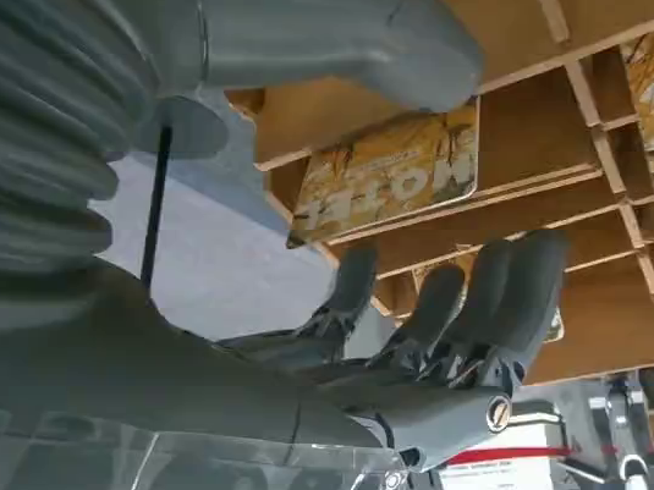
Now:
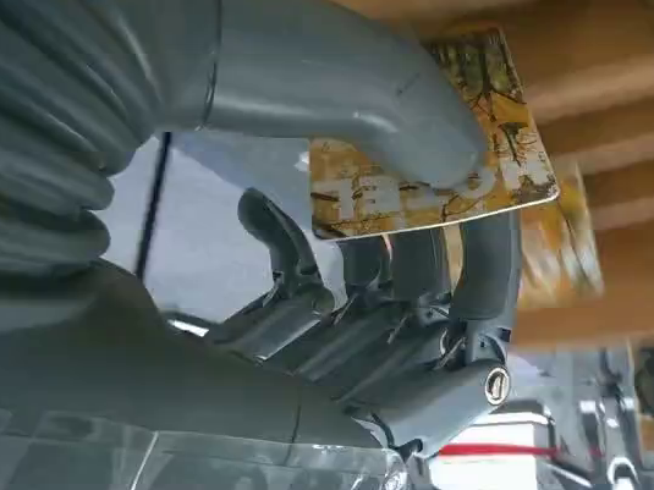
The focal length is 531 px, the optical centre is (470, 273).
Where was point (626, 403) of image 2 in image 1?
[634, 398]
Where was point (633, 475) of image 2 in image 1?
[645, 472]
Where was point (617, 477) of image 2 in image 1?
[629, 474]
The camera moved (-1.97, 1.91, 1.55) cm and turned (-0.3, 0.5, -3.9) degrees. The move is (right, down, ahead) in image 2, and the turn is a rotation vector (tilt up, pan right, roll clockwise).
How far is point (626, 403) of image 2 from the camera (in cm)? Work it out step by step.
In image 1: (634, 398)
Lens distortion: small
Corrected for the turn = (634, 398) rotated by (0.3, -0.5, 3.9) degrees = (620, 405)
Shift in x = 620 - 626 = -6 px, too small to triangulate
Depth ≈ 218.7 cm
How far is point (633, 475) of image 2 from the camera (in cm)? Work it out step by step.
In image 1: (645, 472)
Lens distortion: small
Corrected for the turn = (645, 472) rotated by (0.3, -0.5, 3.9) degrees = (626, 480)
Shift in x = 626 - 633 = -7 px, too small to triangulate
Depth ≈ 200.7 cm
